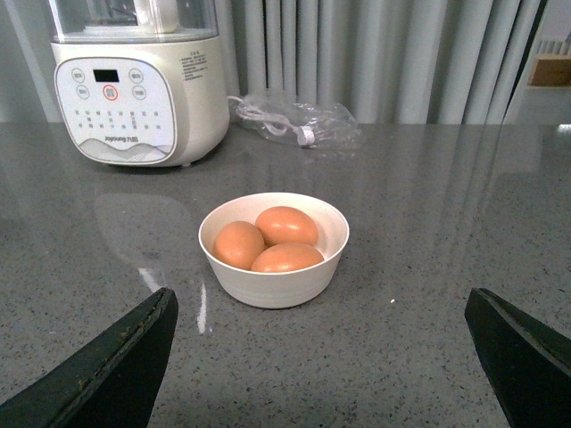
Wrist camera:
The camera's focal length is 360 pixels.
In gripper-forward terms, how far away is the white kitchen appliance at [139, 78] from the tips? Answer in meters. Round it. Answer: About 0.35 m.
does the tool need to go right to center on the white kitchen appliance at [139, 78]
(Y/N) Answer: N.
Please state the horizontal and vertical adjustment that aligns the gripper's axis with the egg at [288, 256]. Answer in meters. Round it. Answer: Left: 0.01 m, then down: 0.08 m.
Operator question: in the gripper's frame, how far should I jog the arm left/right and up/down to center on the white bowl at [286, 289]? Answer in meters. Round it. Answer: Left: 0.01 m, then down: 0.09 m.
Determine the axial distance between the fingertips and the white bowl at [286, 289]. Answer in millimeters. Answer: About 110 mm.
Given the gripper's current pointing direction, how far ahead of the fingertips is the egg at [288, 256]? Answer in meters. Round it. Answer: About 0.13 m.
